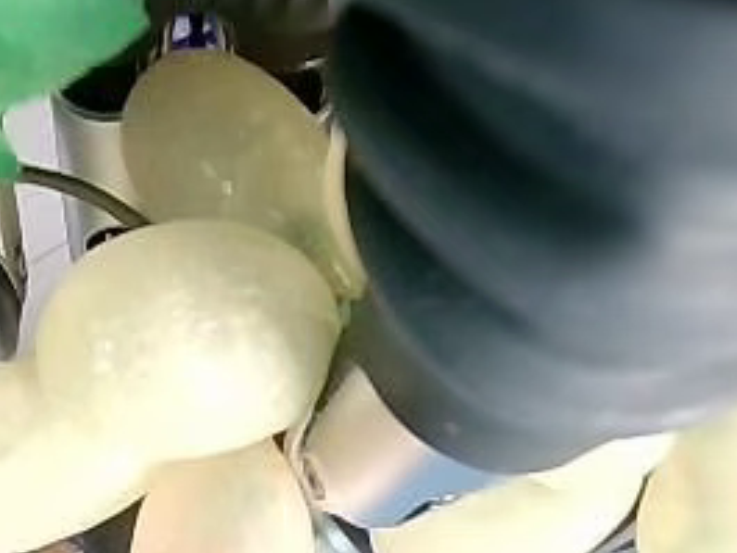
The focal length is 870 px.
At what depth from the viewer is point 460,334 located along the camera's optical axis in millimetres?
69

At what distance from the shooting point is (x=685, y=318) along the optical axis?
0.060 metres

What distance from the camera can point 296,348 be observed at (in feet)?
0.314

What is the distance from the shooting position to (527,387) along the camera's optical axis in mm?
70

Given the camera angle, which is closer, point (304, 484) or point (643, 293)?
point (643, 293)

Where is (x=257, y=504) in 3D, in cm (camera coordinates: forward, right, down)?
(10.4, -1.3, 2.8)

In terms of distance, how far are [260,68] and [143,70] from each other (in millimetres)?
17

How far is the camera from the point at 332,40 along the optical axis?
6.8cm

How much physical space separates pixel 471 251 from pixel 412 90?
1.1 cm

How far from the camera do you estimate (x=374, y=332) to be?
8.7 centimetres

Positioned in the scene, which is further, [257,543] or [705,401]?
[257,543]

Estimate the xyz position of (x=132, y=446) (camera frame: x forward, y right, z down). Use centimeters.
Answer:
(9.9, -2.7, 1.9)

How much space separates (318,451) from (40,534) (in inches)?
1.50

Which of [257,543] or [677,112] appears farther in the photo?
[257,543]

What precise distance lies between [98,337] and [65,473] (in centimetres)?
2.1

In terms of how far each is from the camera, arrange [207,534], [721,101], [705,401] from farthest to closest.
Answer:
[207,534] → [705,401] → [721,101]

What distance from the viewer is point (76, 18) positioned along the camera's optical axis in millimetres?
74

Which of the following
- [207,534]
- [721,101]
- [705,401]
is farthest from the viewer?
[207,534]

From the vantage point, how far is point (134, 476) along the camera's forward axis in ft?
0.341

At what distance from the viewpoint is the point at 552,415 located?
0.238 feet

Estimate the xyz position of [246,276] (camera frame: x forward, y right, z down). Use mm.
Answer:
(95, -13, 0)

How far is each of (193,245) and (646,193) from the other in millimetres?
53

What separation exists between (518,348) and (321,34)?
0.056 metres
